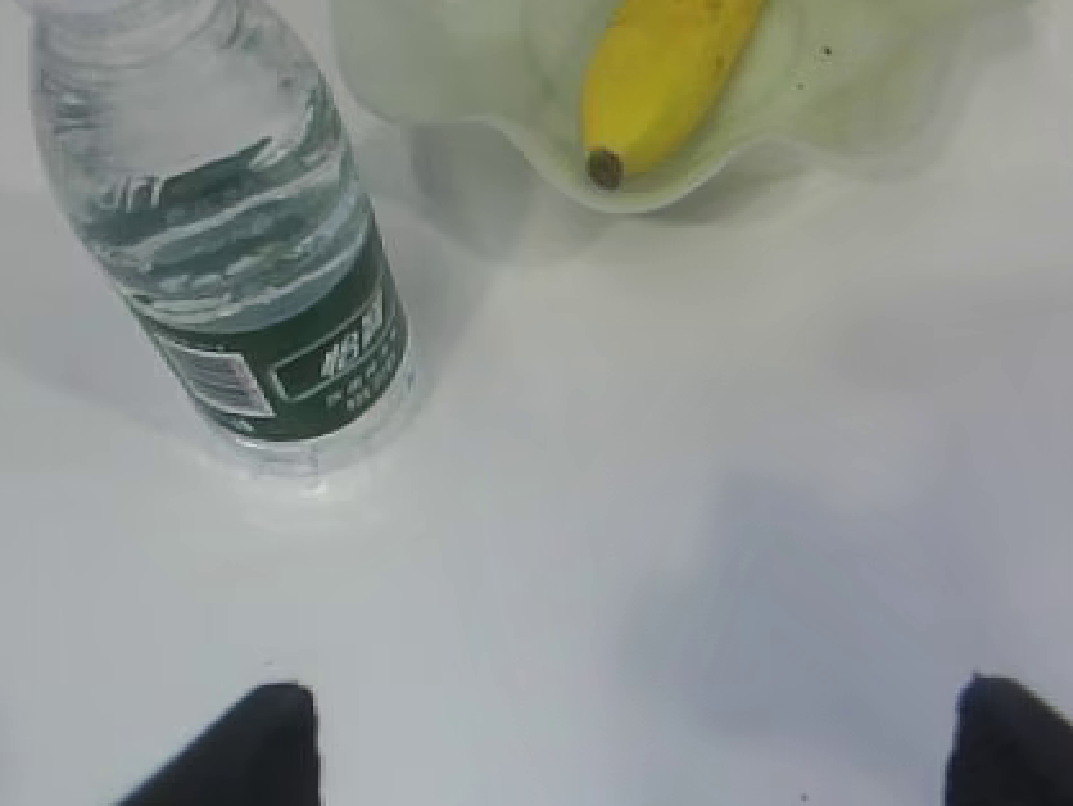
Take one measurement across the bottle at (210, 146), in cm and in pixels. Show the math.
True span ≈ 5.6 cm
Edges: (58, 199), (332, 105)
Span in pixels = √((332 - 58)² + (199 - 105)²) = 290 px
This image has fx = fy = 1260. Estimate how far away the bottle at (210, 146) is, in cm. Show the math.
Distance from the camera = focal length · true span / span in pixels = 1260 · 5.6 / 290 = 24.3 cm
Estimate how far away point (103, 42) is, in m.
0.21
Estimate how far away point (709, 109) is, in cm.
37.9
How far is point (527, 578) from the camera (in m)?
0.33
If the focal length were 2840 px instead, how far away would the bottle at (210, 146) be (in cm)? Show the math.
Distance from the camera = focal length · true span / span in pixels = 2840 · 5.6 / 290 = 54.8 cm
